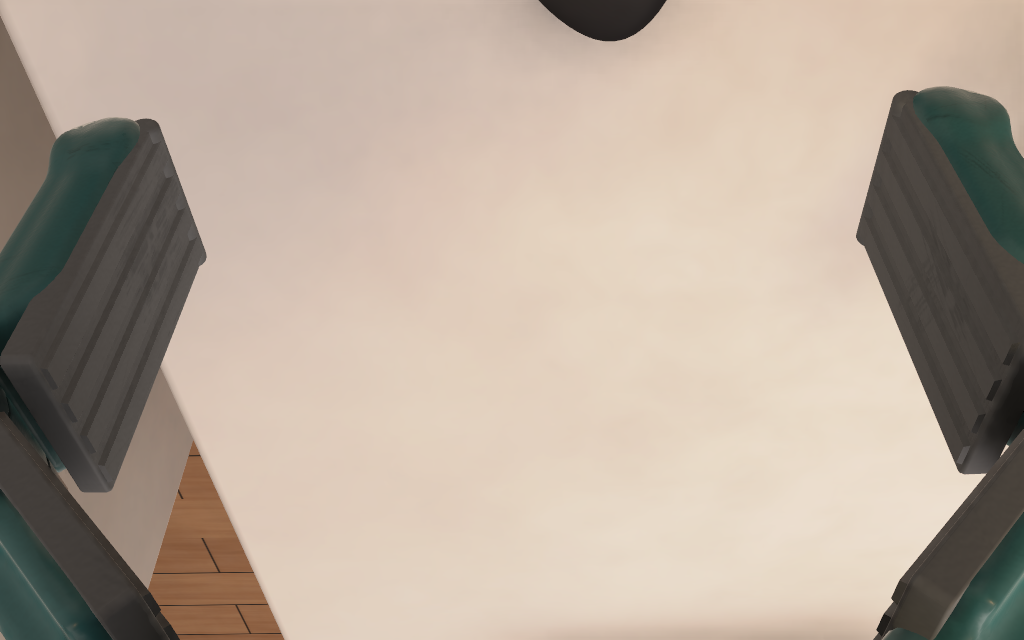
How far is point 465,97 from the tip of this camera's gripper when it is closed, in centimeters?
15.1

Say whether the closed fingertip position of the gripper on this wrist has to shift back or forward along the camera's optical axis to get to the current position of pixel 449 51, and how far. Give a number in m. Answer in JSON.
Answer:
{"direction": "forward", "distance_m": 0.134}

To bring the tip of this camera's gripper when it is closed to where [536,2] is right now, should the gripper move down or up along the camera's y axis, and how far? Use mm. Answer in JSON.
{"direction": "up", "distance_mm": 65}

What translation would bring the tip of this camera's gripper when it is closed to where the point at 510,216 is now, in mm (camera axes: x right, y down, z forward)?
(-2, -13, 176)

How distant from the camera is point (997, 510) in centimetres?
8.0

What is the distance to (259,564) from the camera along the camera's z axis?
467 millimetres

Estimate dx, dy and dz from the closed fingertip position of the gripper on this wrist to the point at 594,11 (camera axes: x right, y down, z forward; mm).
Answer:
(19, -56, 101)

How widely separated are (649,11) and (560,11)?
22 mm

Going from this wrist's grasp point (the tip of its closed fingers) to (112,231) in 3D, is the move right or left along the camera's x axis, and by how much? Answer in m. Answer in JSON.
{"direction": "left", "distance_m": 0.049}

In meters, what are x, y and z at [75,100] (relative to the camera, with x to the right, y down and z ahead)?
(-0.128, -0.064, 0.281)

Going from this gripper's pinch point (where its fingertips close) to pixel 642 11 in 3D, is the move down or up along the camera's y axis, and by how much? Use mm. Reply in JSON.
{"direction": "up", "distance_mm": 55}

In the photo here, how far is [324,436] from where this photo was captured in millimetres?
394

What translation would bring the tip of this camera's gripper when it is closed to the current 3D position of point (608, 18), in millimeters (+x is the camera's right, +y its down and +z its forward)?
(22, -54, 102)

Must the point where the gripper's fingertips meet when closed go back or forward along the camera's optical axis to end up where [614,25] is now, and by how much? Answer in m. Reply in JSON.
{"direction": "forward", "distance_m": 0.104}

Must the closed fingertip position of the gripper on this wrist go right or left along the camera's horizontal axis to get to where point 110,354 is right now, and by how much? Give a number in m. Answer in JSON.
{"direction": "left", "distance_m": 0.050}

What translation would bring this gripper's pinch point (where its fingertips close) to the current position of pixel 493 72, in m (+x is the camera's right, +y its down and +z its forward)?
(-0.007, -0.050, 0.138)

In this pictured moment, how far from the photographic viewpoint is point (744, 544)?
45.0 centimetres

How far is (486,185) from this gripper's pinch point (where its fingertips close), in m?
0.168
